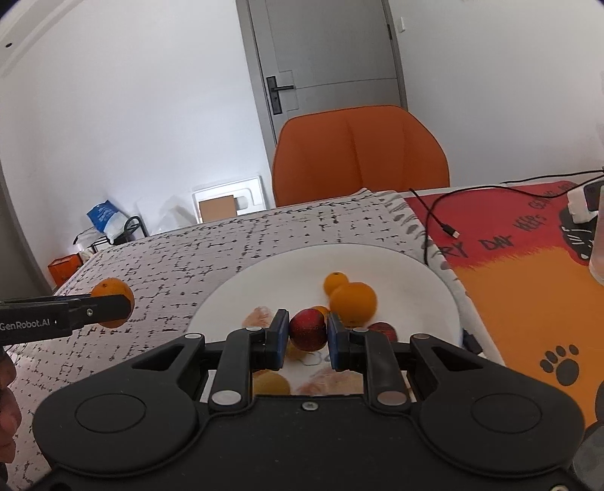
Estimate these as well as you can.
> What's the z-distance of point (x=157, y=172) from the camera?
164.3 cm
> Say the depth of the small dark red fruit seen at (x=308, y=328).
12.0 cm
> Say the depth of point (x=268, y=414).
5.2 cm
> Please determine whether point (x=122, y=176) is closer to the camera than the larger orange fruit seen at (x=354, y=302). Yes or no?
No
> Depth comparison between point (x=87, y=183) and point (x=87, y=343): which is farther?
Point (x=87, y=183)
